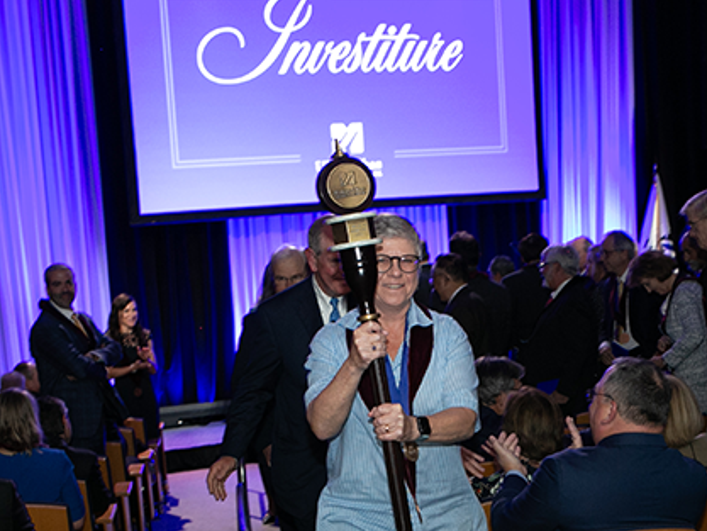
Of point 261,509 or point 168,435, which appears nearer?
point 261,509

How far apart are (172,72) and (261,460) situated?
195 inches

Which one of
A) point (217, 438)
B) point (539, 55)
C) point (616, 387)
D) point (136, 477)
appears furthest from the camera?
point (539, 55)

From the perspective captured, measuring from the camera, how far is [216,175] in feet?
23.8

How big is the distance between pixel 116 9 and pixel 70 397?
12.3ft

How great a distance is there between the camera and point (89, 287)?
7.77 metres

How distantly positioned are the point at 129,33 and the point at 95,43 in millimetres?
524

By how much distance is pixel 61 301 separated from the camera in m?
4.95

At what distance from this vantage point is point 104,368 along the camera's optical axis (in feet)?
16.0

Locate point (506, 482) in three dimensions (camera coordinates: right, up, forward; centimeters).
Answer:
(40, -56, 203)

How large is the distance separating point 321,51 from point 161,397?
12.2ft

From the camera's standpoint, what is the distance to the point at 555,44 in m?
8.66

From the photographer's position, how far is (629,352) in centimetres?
541

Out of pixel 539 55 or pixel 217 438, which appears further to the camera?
pixel 539 55

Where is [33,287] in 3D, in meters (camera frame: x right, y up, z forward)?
(-3.03, -0.21, 7.62)

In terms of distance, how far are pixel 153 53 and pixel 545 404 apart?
5.78m

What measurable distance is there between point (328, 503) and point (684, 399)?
1.43 metres

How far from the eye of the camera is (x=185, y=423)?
790 cm

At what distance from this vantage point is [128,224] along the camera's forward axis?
7845 mm

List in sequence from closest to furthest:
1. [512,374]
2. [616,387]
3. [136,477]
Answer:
[616,387] < [512,374] < [136,477]

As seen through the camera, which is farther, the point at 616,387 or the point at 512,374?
the point at 512,374

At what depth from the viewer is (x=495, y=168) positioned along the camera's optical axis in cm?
778

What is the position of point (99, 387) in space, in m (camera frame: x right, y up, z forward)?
(-1.57, -0.75, 4.96)
